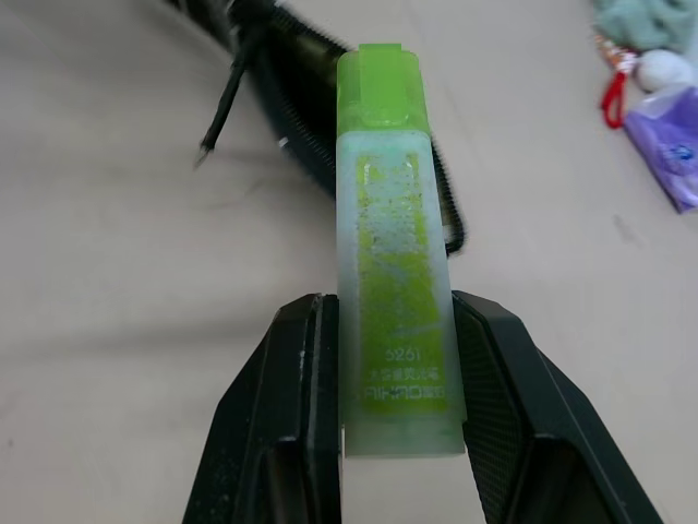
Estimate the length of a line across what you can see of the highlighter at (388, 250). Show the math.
Physical size ≈ 2.4 cm
Opposite edges: (337, 251), (445, 249)
Apparent size = √((445 − 337)² + (251 − 249)²) = 108 px
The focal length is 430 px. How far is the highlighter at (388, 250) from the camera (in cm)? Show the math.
Distance from the camera = focal length × physical size ÷ apparent size = 430 × 2.4 ÷ 108 = 9.6 cm
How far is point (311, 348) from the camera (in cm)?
7.3
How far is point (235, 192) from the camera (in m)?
0.22
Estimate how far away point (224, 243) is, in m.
0.21
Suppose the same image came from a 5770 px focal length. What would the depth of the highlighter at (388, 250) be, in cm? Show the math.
Distance from the camera = focal length × physical size ÷ apparent size = 5770 × 2.4 ÷ 108 = 128.2 cm
